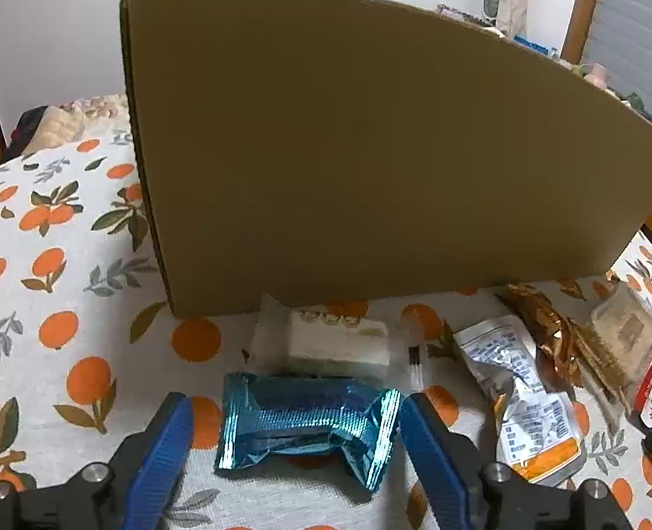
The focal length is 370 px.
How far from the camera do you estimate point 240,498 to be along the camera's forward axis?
96mm

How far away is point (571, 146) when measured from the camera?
120 millimetres

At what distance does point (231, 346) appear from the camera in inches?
5.41

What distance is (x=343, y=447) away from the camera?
0.334 feet

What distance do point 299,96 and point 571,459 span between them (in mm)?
169

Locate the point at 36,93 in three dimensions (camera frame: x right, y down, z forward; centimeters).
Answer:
(-149.3, -97.8, 131.1)

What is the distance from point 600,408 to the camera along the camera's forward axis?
0.458 ft

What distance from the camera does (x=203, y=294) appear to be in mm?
135

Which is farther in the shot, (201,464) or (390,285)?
(390,285)

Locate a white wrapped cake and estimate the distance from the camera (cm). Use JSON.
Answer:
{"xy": [332, 340], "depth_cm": 13.0}

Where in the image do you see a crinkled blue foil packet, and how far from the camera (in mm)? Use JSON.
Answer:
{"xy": [303, 426], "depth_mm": 101}

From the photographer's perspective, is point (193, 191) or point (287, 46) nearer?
point (287, 46)

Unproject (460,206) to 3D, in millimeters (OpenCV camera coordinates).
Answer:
(52, -23, 133)

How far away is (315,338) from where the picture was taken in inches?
5.10

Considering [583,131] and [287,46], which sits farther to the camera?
[583,131]

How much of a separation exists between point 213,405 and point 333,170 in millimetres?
89

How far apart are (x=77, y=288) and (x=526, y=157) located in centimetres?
20.2

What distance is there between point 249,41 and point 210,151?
0.107 feet

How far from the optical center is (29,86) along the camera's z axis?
126.7cm

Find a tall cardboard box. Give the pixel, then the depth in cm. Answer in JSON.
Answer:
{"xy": [379, 160], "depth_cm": 10.9}
